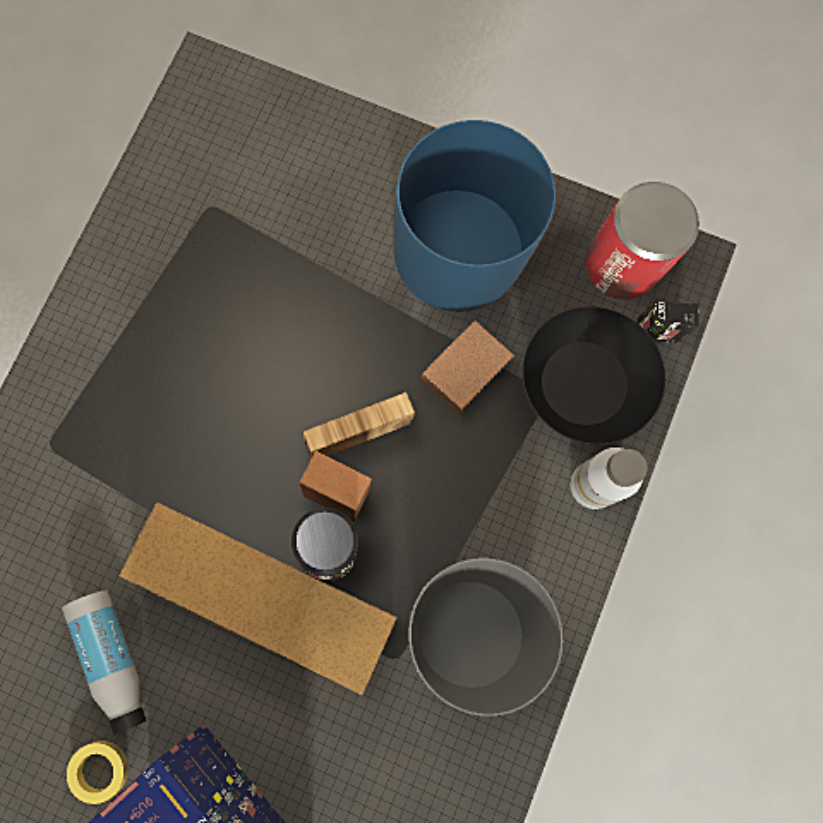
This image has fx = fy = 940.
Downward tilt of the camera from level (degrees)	77
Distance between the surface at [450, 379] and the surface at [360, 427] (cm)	10.1
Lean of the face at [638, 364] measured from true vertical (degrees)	40
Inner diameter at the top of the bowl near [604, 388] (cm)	12.9
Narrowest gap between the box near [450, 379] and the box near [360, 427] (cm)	2.9
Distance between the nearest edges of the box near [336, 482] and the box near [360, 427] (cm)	0.7
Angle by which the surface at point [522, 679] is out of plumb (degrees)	10
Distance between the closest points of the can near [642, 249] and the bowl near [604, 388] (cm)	2.7
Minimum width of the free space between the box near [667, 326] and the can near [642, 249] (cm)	2.0
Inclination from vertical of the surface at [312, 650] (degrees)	90
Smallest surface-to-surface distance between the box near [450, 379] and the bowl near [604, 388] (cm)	1.2
